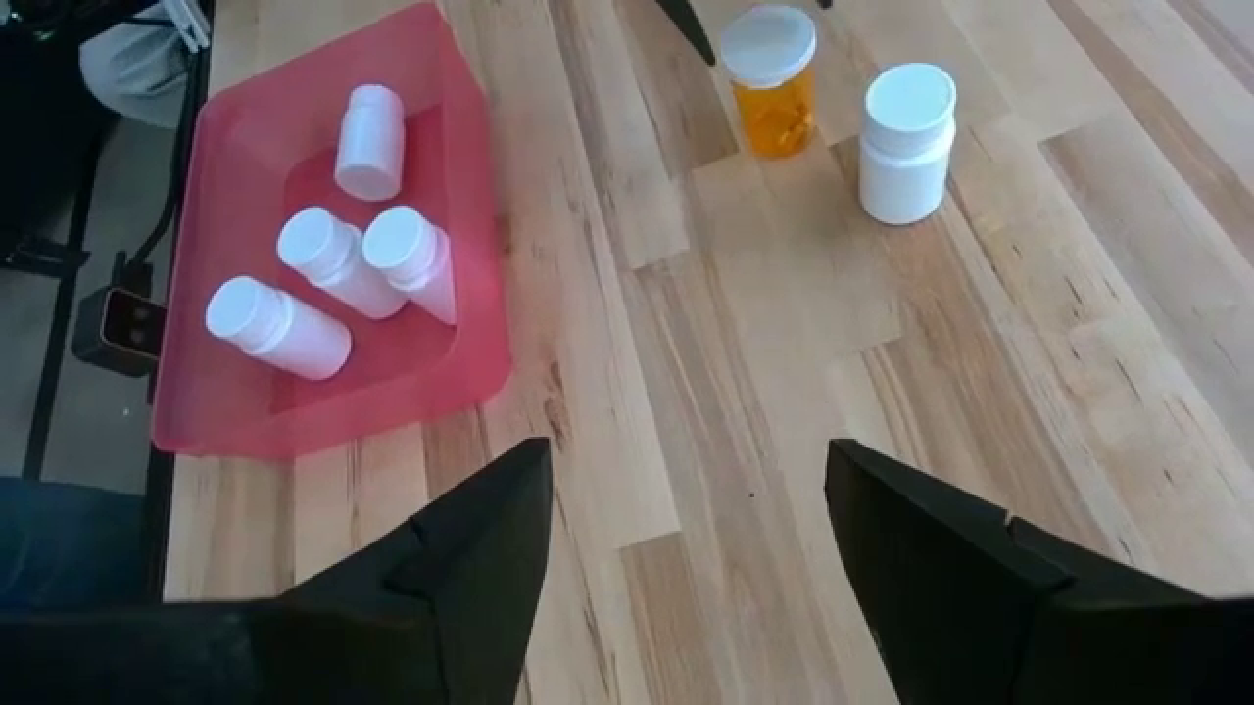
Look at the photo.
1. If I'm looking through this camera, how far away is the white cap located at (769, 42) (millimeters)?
302 mm from the camera.
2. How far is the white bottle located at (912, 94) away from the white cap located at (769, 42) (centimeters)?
I'd say 7.6 cm.
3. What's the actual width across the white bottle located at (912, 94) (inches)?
I'd estimate 1.5 in.
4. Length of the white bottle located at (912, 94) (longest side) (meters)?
It's 0.074 m long.
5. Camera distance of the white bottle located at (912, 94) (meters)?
Maybe 0.263 m.
